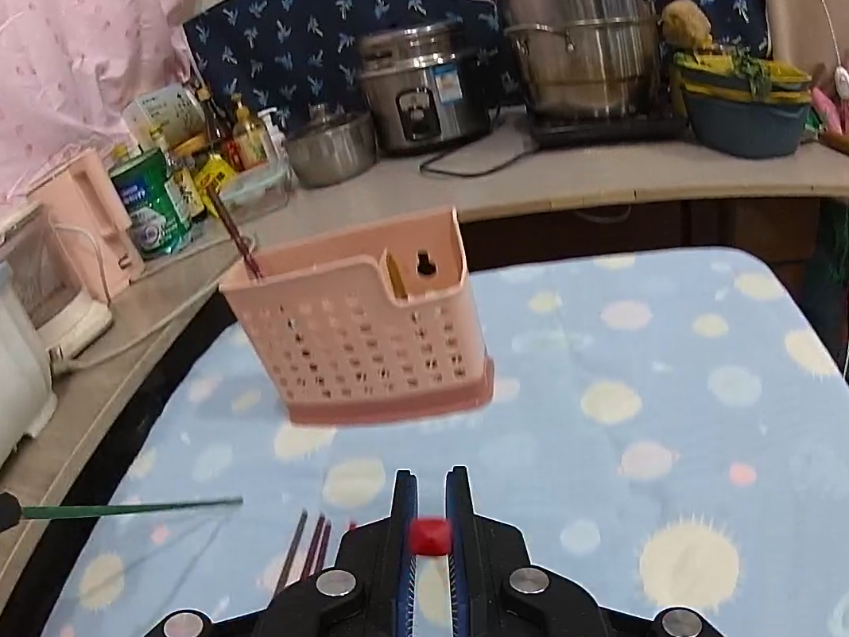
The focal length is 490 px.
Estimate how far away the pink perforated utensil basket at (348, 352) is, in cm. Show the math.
Physical span ~ 15.7 cm
Edge pixels: (333, 233), (379, 421)
Span in pixels = sqrt((379 - 333)**2 + (421 - 233)**2) = 194 px
Depth = focal length * physical span / span in pixels = 490 * 15.7 / 194 = 39.7 cm
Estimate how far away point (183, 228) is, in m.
0.85
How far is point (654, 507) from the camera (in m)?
0.28
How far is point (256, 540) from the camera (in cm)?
33.8
